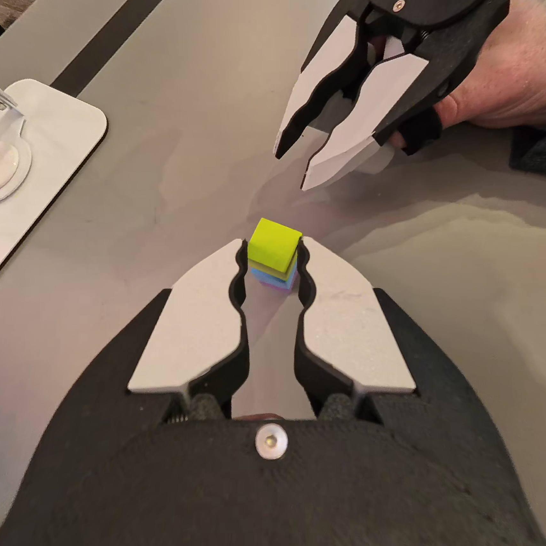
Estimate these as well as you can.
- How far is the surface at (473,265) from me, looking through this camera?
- 19.6 centimeters.
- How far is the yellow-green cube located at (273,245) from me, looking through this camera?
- 14.0 centimeters.
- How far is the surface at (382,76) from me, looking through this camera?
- 13.9 centimeters.
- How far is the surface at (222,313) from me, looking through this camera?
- 8.3 centimeters.
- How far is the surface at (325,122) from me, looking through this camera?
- 20.3 centimeters.
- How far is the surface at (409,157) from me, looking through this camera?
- 22.2 centimeters.
